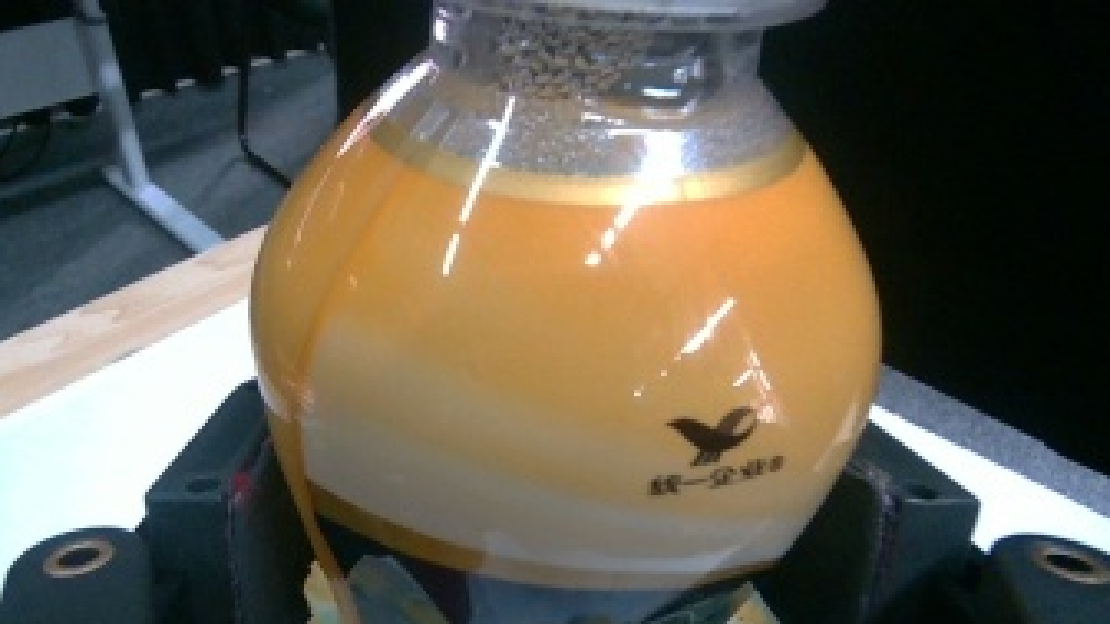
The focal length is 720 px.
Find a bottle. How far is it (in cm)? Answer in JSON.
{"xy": [563, 302], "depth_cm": 5.9}
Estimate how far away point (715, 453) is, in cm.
6.2
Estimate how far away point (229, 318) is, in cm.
42.2
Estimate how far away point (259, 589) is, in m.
0.078
